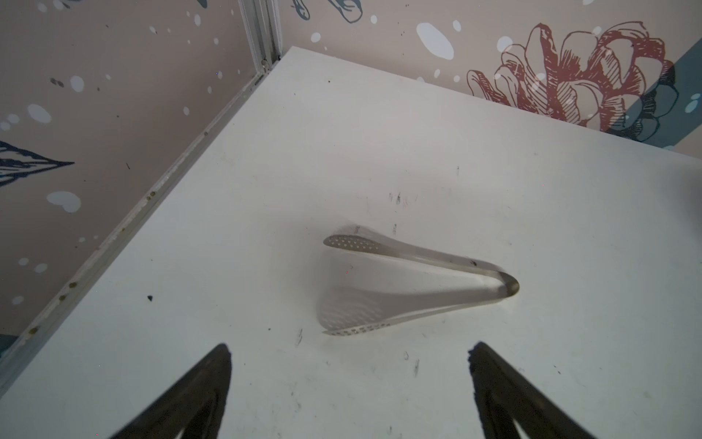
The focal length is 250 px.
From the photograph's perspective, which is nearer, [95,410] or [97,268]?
[95,410]

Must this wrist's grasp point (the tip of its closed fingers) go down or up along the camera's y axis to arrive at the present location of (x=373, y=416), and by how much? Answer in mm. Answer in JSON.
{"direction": "down", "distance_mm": 90}

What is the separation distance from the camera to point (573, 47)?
314 mm

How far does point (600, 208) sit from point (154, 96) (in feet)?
1.763

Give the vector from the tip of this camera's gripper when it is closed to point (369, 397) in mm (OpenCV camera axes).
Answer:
(15, 80, 95)

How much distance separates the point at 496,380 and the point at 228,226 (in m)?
0.242

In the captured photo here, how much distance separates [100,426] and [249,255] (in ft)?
0.466

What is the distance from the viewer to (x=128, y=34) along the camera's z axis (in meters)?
0.247

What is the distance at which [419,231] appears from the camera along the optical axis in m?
0.260

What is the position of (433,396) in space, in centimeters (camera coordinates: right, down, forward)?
(6.4, 13.2, 19.2)

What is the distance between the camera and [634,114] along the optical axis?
0.343 metres

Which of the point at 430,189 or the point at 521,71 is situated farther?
the point at 521,71

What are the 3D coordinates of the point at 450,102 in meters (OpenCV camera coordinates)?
(0.149, -0.153, 0.366)

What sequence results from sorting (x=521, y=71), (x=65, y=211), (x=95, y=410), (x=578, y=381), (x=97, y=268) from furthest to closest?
1. (x=521, y=71)
2. (x=97, y=268)
3. (x=65, y=211)
4. (x=578, y=381)
5. (x=95, y=410)

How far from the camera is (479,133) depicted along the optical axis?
33.8 cm

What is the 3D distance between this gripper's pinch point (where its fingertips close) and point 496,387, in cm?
5.0

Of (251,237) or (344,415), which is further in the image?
(251,237)

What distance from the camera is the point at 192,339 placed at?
7.86 inches

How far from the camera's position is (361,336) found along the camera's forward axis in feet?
0.683

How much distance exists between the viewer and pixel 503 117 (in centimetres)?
35.7

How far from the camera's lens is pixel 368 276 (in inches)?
9.17

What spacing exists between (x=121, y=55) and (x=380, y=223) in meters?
0.305

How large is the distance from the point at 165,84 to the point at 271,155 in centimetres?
15.1

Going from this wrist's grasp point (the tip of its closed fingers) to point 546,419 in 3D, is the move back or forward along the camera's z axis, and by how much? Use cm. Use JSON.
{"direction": "back", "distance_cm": 3.3}

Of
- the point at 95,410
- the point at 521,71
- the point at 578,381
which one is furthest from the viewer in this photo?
the point at 521,71

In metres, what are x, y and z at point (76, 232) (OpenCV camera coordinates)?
(-0.279, 0.017, 0.252)

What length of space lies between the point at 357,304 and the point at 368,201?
10.4 centimetres
